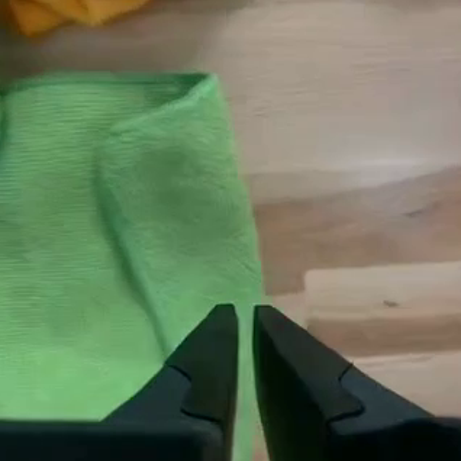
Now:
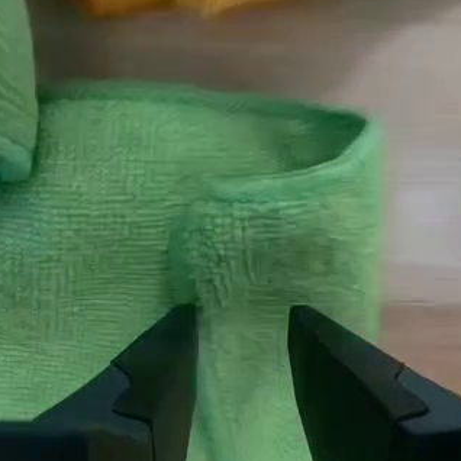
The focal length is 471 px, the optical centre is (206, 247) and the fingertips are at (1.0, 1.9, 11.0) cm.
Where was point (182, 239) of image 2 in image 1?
[100, 165]
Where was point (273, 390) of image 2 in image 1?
[187, 269]
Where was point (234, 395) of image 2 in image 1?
[160, 273]
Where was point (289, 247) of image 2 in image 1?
[168, 164]
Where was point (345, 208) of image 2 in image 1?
[199, 129]
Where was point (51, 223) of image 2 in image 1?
[18, 168]
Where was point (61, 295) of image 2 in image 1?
[33, 217]
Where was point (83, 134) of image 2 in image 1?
[29, 110]
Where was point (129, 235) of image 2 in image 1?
[69, 170]
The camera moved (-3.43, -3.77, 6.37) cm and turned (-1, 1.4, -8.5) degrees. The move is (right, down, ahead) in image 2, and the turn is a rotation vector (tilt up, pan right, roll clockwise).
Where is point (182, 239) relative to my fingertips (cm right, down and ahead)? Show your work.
Match in image 1: (100, 165)
Lens distortion: small
Corrected for the turn = (100, 165) rotated by (1, -1.4, 8.5) degrees = (102, 140)
Disparity in y = 140 - 239 = -99 px
Pixels from centre = 140 - 247 = -107 px
Depth = (focal length * move down - pixels from centre * move ahead) / disparity = (471 * (-3.77) - (-107) * 6.37) / (-99) = (-1775.67 - (-681.59)) / (-99) = -1094.08 / (-99) = 11.1 cm
Right of the camera = (x - centre x) * depth / focal length = (182 - 206) * 11.1 / 471 = -0.6 cm
Down from the camera = (y - centre y) * depth / focal length = (239 - 247) * 11.1 / 471 = -0.2 cm
From the fingertips = (right, down, depth) - fingertips = (-0.6, -0.2, 11.1) - (1.0, 1.9, 11.0) = (-1.6, -2.1, 0.1) cm
Would the fingertips close on that exact spot? no
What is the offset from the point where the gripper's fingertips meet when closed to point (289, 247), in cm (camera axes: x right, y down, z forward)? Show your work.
Match in image 1: (168, 164)
Lens distortion: small
Corrected for the turn = (168, 164) rotated by (1, -1.4, 8.5) degrees = (170, 150)
Disparity in x = 170 - 289 = -119 px
Pixels from centre = 170 - 206 = -36 px
Depth = (focal length * move right - pixels from centre * move ahead) / disparity = (471 * (-3.43) - (-36) * 6.37) / (-119) = (-1615.53 - (-229.32)) / (-119) = -1386.21 / (-119) = 11.6 cm
Right of the camera = (x - centre x) * depth / focal length = (289 - 206) * 11.6 / 471 = 2.0 cm
Down from the camera = (y - centre y) * depth / focal length = (247 - 247) * 11.6 / 471 = 0.0 cm
From the fingertips = (right, down, depth) - fingertips = (2.0, 0.0, 11.6) - (1.0, 1.9, 11.0) = (1.0, -1.9, 0.6) cm
Would the fingertips close on that exact spot? maybe
